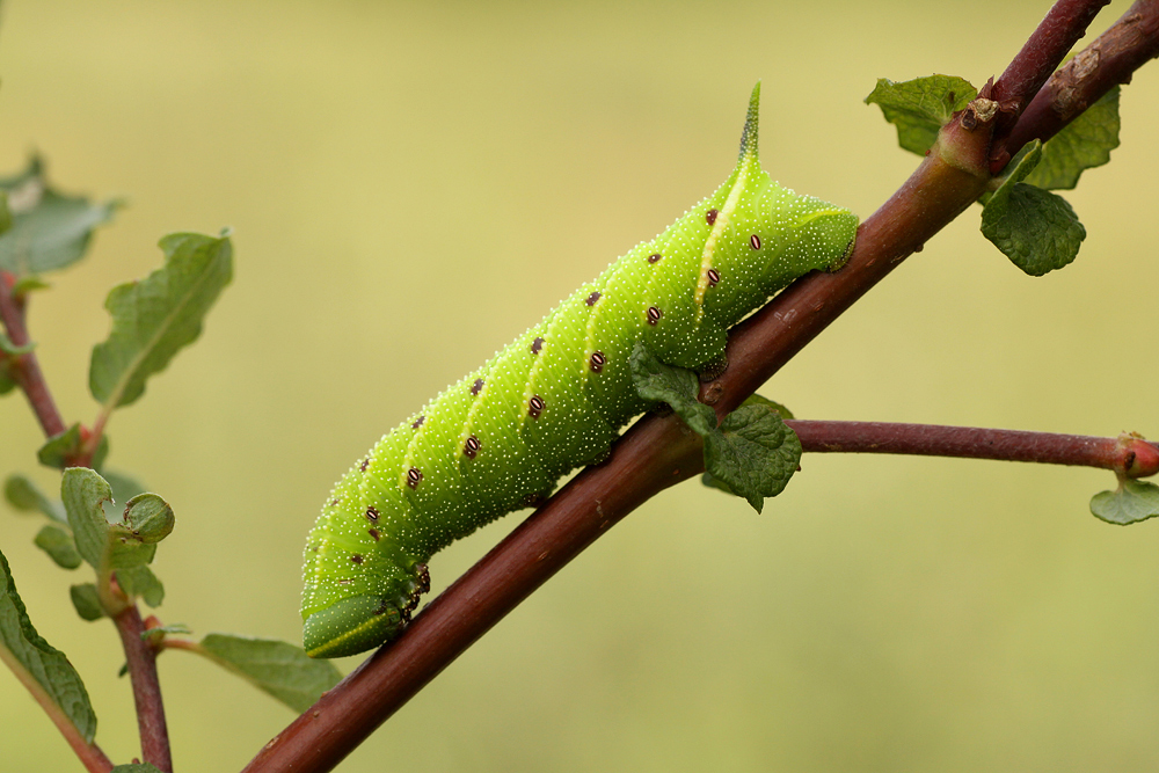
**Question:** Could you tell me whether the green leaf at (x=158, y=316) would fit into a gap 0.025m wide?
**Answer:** Yes

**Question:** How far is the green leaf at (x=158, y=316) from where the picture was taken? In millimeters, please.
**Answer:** 157mm

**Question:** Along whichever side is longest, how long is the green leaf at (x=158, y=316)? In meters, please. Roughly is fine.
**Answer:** 0.02m

